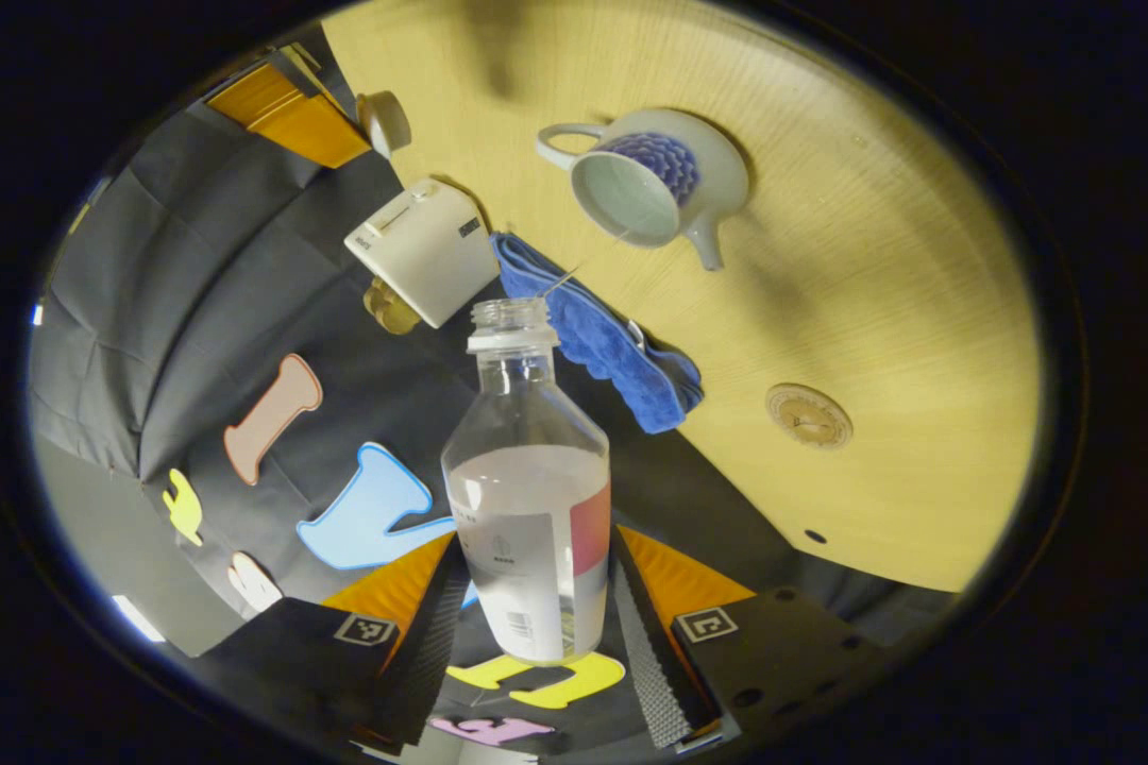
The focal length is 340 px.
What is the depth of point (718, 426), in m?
0.40
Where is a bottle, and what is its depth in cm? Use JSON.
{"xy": [524, 455], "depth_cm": 9.8}
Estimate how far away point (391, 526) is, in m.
0.48
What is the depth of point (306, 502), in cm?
50.2
